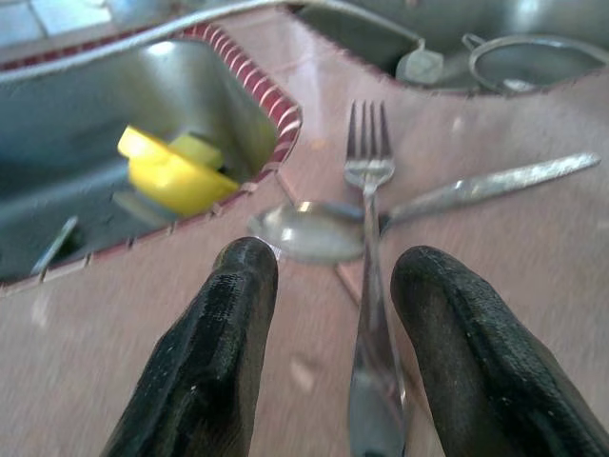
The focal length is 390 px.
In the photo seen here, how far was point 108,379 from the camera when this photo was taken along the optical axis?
0.428ft

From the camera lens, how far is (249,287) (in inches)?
3.09

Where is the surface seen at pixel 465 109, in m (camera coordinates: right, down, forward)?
(0.092, -0.068, 0.223)

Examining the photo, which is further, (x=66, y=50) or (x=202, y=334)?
(x=66, y=50)

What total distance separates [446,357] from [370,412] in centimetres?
4.9

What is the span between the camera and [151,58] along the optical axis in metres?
0.416

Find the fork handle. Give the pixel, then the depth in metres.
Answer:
[369, 313], 0.136 metres

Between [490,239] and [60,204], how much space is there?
47.4 cm

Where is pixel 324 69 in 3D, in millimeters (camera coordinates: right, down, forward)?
(12, -117, 287)

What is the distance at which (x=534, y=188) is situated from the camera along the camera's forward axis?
17.0cm

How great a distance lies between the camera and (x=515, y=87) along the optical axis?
49.3 centimetres

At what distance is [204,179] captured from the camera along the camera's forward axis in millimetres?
336

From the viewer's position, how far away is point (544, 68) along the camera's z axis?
0.509 metres

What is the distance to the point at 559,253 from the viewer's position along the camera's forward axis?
14.4 centimetres

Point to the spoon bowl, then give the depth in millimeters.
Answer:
(306, 231), 164 millimeters

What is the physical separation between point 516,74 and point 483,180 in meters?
0.431

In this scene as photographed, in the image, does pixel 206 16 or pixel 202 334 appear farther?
pixel 206 16

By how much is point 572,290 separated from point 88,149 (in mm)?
486

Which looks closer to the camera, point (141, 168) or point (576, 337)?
point (576, 337)
